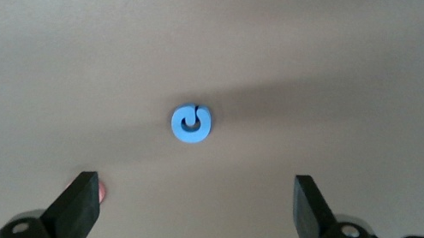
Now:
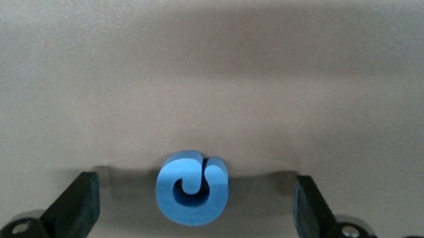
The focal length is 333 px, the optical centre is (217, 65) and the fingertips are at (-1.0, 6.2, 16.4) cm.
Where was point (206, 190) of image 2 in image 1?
[198, 122]
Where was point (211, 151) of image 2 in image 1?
[204, 100]
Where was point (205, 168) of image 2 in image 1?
[196, 110]
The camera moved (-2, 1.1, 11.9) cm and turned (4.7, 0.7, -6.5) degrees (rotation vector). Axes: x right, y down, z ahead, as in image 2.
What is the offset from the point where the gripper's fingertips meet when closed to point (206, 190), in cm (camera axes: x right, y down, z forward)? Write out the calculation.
Match in image 1: (198, 122)
Lens distortion: small
With the camera's turn undone = (198, 122) rotated by (-4.7, -0.7, 6.5) degrees = (186, 148)
Parallax in y = 148 - 190 = -42 px
Pixels from centre = 148 - 65 = 83 px
Depth = (focal length * move down - pixels from centre * move ahead) / parallax = (333 * 1.1 - 83 * 11.9) / (-42) = (366.3 - 987.7) / (-42) = -621.4 / (-42) = 14.8 cm
Right of the camera = (x - centre x) * depth / focal length = (206 - 217) * 14.8 / 333 = -0.5 cm
Down from the camera = (y - centre y) * depth / focal length = (190 - 65) * 14.8 / 333 = 5.6 cm
From the fingertips = (right, down, depth) - fingertips = (-0.5, 5.6, 14.8) - (-1.0, 6.2, 16.4) = (0.5, -0.6, -1.6) cm
Is that point where the fingertips would close? yes
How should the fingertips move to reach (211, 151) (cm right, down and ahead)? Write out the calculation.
Match in image 1: (204, 100)
Lens distortion: small
With the camera's turn undone = (204, 100) rotated by (-4.7, -0.7, 6.5) degrees = (194, 126)
Parallax in y = 126 - 151 = -25 px
Pixels from centre = 126 - 65 = 61 px
Depth = (focal length * move down - pixels from centre * move ahead) / parallax = (333 * 1.1 - 61 * 11.9) / (-25) = (366.3 - 725.9) / (-25) = -359.6 / (-25) = 14.4 cm
Right of the camera = (x - centre x) * depth / focal length = (211 - 217) * 14.4 / 333 = -0.3 cm
Down from the camera = (y - centre y) * depth / focal length = (151 - 65) * 14.4 / 333 = 3.7 cm
From the fingertips = (right, down, depth) - fingertips = (-0.3, 3.7, 14.4) - (-1.0, 6.2, 16.4) = (0.7, -2.5, -2.0) cm
Is that point where the fingertips would close? no
